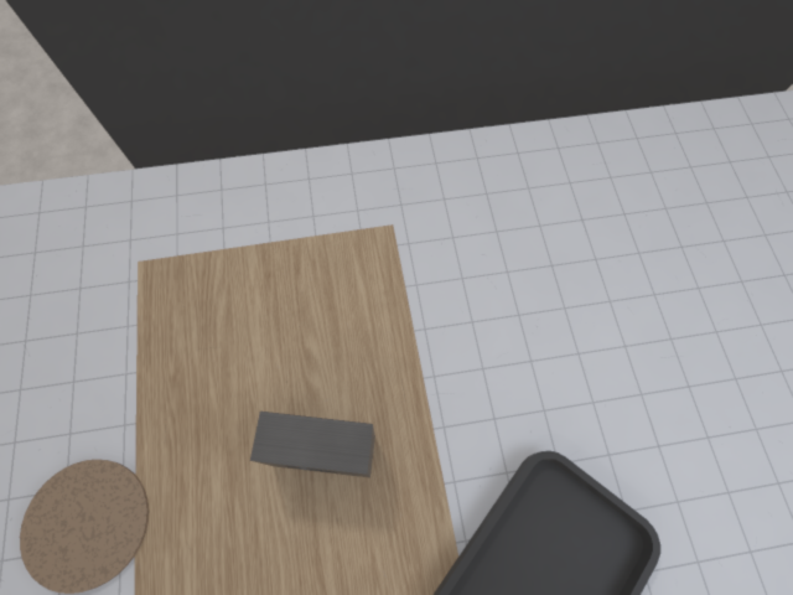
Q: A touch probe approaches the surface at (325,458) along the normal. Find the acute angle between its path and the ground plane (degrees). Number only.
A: 90
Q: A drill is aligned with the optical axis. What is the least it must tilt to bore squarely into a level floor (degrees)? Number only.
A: 21
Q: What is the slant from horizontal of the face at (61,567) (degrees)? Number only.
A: 0
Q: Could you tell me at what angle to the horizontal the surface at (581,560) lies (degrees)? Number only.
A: 0
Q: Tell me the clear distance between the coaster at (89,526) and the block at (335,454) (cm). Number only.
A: 9
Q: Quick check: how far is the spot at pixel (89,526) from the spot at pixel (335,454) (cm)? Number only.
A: 20
